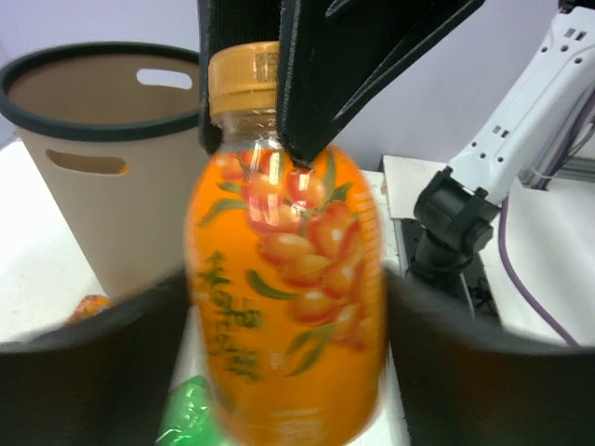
### Scanning this photo from bottom to top, which of the bottle seen at [284, 234] or the cap seen at [243, 70] do you reach last?
(1) the cap
(2) the bottle
(1)

### If you cut the picture in two and binned the half without the part of the brown bin seen at [104, 113], which half, right or left, did you bin?
(1) left
(2) right
(2)

